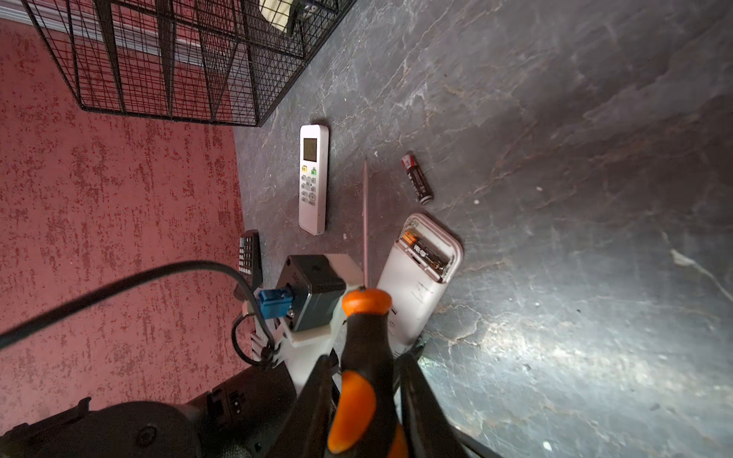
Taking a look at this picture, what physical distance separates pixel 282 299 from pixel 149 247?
2.151 ft

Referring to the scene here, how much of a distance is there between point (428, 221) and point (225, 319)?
2.226 feet

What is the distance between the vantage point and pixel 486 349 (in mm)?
184

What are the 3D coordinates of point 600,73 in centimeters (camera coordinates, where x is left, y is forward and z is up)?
(-11.7, 12.6, 6.9)

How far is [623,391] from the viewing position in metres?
0.129

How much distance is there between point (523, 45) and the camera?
15.0 centimetres

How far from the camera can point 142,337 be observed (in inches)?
22.94

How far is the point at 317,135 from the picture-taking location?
0.313 m

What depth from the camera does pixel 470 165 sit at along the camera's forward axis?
0.595 ft

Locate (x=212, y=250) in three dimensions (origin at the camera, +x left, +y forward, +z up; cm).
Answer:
(39.7, 68.4, -6.9)

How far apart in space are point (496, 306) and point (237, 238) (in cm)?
70.6

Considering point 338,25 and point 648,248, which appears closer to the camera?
point 648,248

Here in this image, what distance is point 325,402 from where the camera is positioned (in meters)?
0.067

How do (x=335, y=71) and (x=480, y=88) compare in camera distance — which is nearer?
(x=480, y=88)

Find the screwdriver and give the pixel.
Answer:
(365, 317)

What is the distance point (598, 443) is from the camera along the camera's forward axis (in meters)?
0.139

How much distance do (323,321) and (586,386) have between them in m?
0.149

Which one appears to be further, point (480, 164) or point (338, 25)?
point (338, 25)
